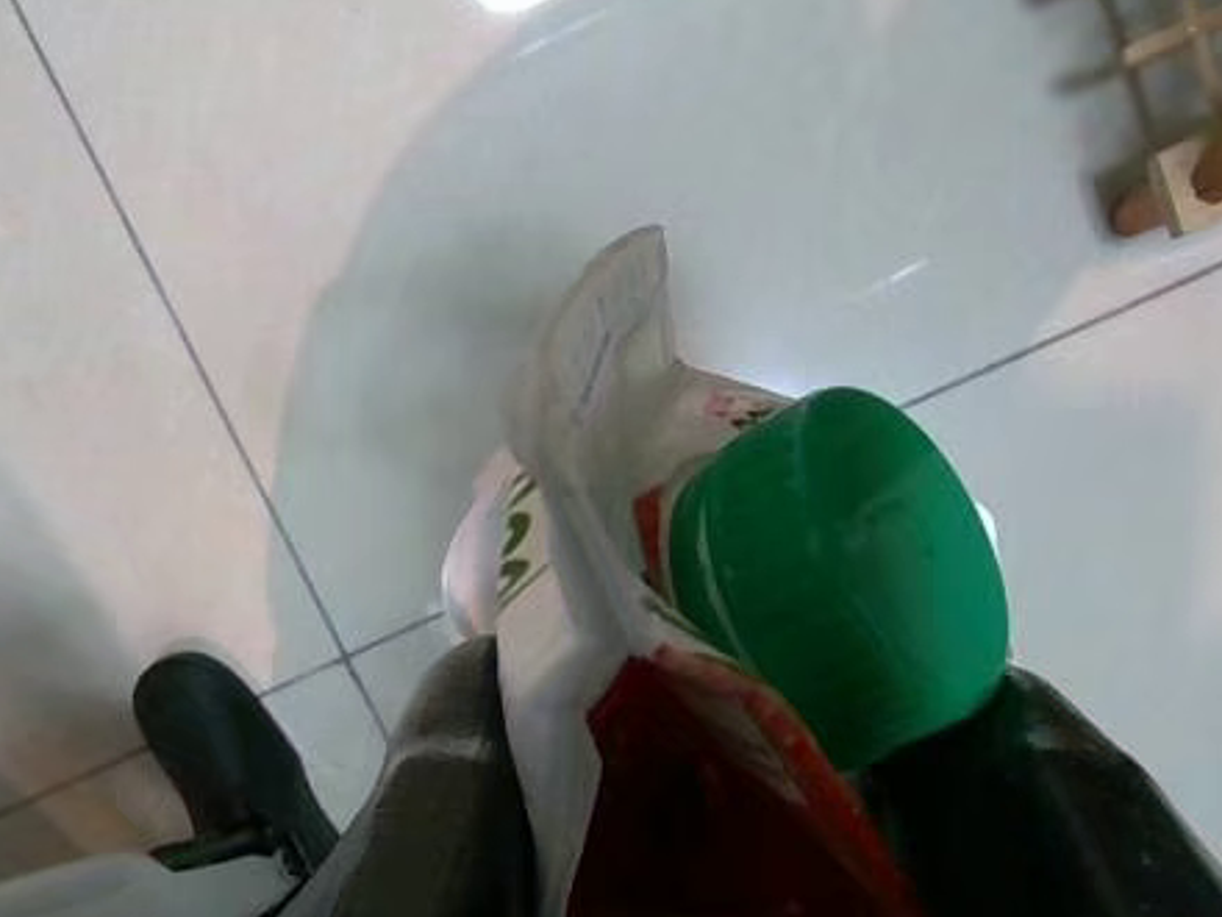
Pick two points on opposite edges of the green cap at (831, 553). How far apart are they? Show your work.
Physical span ~ 2.5 cm
Endpoints: (730, 442), (973, 709)
Apparent span = sqrt((973 - 730)**2 + (709 - 442)**2) = 361 px
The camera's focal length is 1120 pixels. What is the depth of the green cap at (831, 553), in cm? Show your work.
Depth = focal length * physical span / apparent span = 1120 * 2.5 / 361 = 7.8 cm
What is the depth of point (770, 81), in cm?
58.5
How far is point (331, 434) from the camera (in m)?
0.626
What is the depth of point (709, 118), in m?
0.591
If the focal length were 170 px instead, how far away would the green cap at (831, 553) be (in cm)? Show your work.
Depth = focal length * physical span / apparent span = 170 * 2.5 / 361 = 1.2 cm
